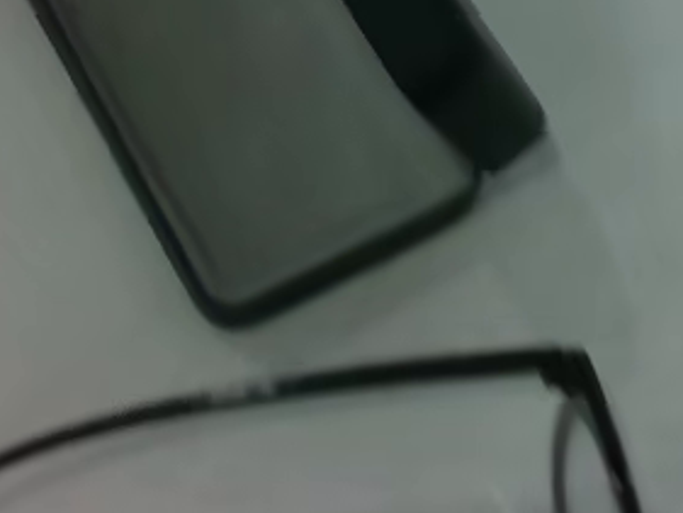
**Question:** Could you estimate how far point <314, 346> is from the camera? (Unit: mm) Just the number.
**Answer:** 325

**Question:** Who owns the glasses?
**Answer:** I can't tell from the photo who owns the glasses.

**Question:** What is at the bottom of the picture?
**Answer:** A pair of dark-framed glasses, partly in view

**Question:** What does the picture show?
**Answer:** A blurry close-up of a pale surface with part of a pair of dark-framed glasses, a dark-edged rectangular object that looks like a phone, and a black object beside it.

